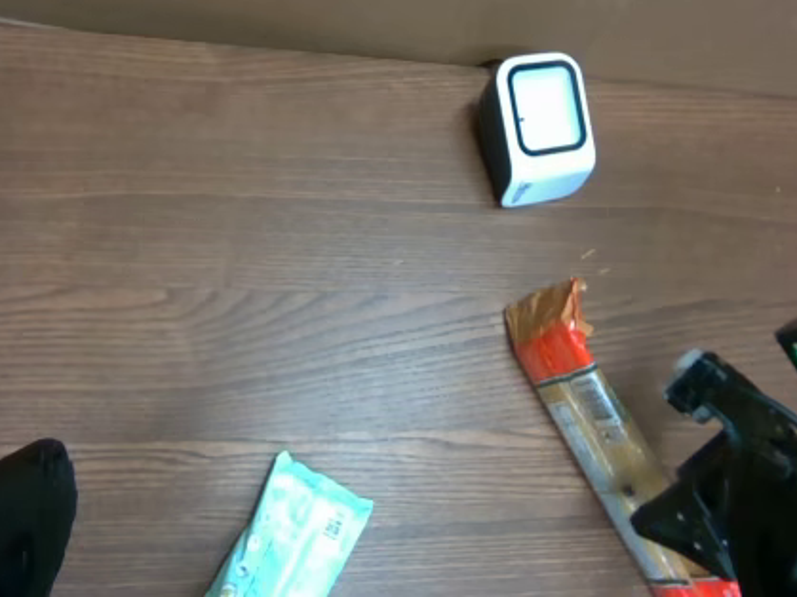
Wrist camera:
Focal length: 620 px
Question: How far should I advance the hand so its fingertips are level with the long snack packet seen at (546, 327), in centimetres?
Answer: Roughly 37.2 cm.

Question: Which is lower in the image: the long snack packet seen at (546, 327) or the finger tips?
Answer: The finger tips.

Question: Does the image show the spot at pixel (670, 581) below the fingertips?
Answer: Yes.

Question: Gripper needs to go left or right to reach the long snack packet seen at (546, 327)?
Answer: Right.

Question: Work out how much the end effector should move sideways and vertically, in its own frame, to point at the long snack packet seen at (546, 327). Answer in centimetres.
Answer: Right 13.0 cm / down 21.1 cm.

